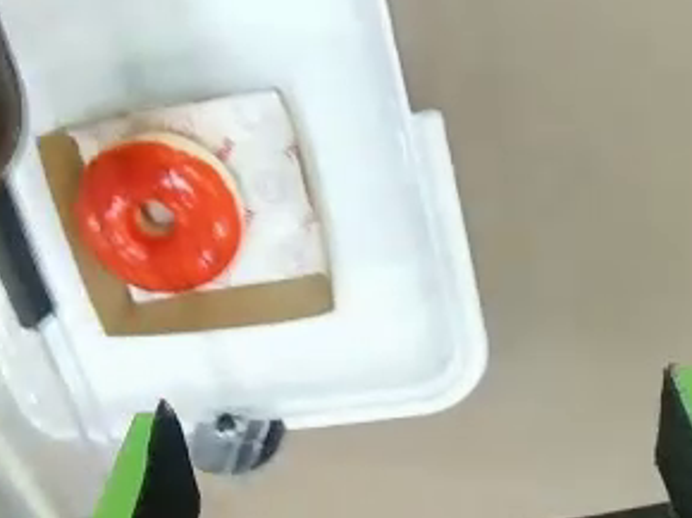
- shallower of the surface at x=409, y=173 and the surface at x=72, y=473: the surface at x=409, y=173
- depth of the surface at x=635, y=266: 47.5 cm
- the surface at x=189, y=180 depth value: 44.2 cm
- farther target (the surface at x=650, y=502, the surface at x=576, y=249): the surface at x=650, y=502
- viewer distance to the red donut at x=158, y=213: 46.0 cm
